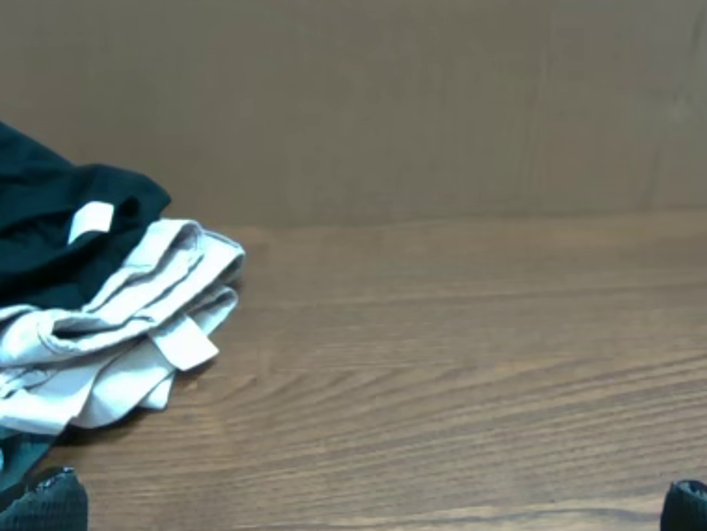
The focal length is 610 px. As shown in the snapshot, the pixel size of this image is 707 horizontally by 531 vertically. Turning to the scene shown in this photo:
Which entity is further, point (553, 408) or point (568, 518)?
point (553, 408)

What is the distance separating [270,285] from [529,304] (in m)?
0.213

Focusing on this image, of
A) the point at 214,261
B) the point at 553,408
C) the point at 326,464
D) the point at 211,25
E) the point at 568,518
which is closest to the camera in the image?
the point at 568,518

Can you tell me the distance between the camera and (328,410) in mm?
371

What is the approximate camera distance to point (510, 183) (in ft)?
2.016

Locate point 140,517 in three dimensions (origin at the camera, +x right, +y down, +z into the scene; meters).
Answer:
(-0.107, 0.127, 0.303)

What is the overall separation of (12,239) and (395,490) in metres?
0.302

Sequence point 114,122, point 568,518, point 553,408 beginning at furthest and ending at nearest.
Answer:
1. point 114,122
2. point 553,408
3. point 568,518

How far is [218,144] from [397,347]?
27.6cm

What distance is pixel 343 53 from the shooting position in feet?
1.769

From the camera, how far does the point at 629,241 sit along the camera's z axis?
1.875 ft

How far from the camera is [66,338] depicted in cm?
33.0

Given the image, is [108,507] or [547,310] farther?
[547,310]

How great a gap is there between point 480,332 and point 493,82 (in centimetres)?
25.1

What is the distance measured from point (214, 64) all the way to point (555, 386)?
15.29 inches

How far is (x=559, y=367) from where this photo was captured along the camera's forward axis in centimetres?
40.2

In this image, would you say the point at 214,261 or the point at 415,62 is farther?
the point at 415,62

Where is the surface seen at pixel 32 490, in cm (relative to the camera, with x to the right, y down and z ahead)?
(-4.4, 3.1, 8.3)

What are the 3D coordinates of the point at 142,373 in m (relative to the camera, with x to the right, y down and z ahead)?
(-0.128, 0.066, 0.370)

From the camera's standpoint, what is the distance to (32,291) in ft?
1.101

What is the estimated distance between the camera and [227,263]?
45.6cm

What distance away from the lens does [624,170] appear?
616mm

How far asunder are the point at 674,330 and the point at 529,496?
0.689ft
